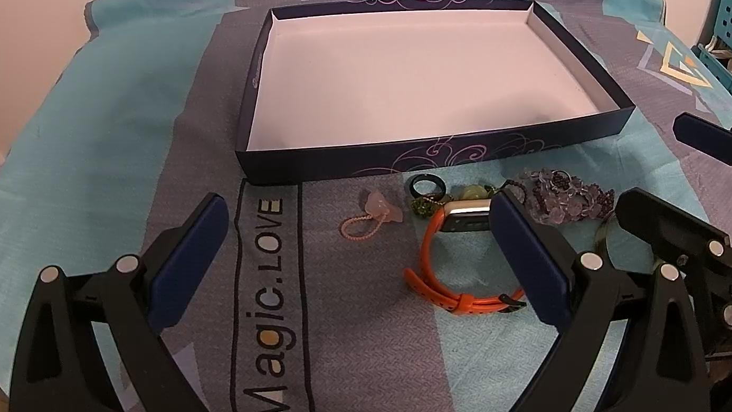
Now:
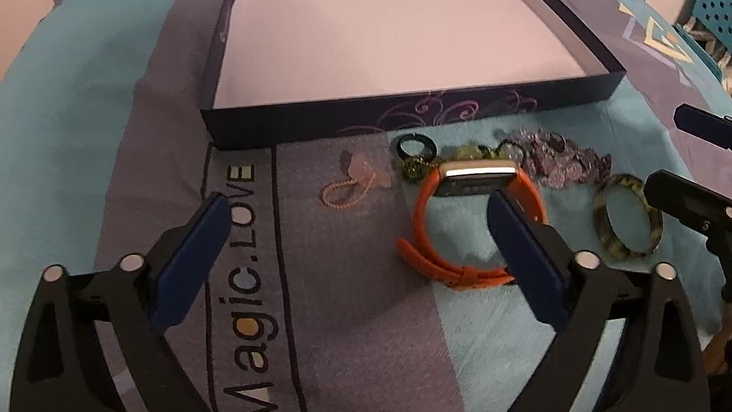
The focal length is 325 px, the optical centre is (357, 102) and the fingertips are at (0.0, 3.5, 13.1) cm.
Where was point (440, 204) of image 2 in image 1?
[446, 238]
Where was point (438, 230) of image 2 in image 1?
[442, 261]
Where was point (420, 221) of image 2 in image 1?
[425, 252]
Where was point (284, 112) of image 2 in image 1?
[310, 155]
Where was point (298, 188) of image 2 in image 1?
[321, 221]
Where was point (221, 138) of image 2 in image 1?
[253, 175]
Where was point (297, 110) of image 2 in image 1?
[322, 154]
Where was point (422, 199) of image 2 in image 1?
[429, 233]
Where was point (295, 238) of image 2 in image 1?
[316, 264]
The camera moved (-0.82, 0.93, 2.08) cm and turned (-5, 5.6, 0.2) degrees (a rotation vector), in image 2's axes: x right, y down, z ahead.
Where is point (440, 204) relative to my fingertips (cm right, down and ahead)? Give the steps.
Match in image 1: (446, 238)
Lens distortion: too large to triangulate
Depth ≈ 15.3 cm
Right of the camera ≈ 4.2 cm
Down from the camera ≈ 5.1 cm
Offset = (right, down, depth) - fingertips = (4.2, 5.1, 15.3) - (0.0, 3.5, 13.1) = (4.2, 1.6, 2.2) cm
Would the fingertips close on that exact spot? no
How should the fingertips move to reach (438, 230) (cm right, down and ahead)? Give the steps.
Match in image 1: (442, 261)
Lens distortion: too large to triangulate
Depth ≈ 14.4 cm
Right of the camera ≈ 3.9 cm
Down from the camera ≈ 6.1 cm
Offset = (right, down, depth) - fingertips = (3.9, 6.1, 14.4) - (0.0, 3.5, 13.1) = (3.9, 2.6, 1.3) cm
Would the fingertips close on that exact spot? no
